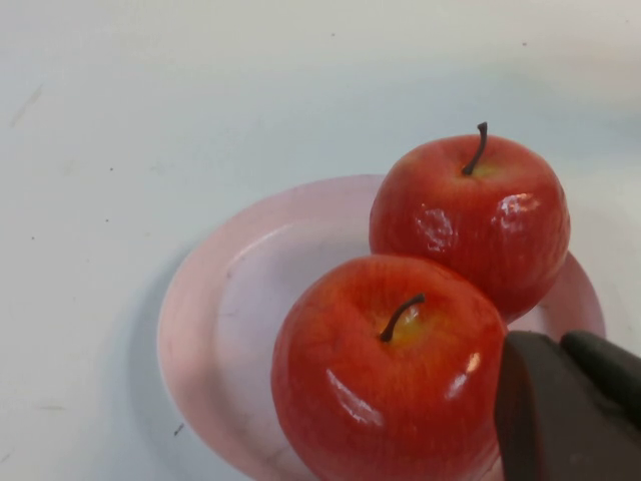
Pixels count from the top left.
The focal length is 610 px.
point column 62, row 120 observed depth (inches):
17.1
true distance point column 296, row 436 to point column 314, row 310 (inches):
1.5
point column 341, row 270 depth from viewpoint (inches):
7.9
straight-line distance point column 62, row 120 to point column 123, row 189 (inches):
4.3
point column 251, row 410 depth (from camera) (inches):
9.7
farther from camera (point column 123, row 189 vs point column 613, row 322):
point column 123, row 189
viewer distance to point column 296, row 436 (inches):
7.1
